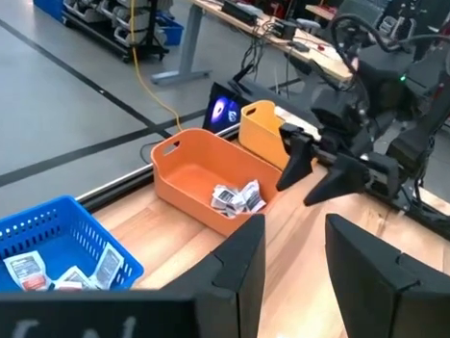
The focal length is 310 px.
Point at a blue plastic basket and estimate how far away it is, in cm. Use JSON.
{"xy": [56, 229], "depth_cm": 39.3}
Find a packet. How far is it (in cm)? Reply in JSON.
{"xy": [26, 266], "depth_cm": 35.6}
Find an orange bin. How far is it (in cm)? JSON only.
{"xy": [201, 162], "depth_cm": 59.9}
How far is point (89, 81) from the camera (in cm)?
233.4
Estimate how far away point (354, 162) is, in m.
0.375
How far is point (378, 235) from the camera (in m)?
0.635
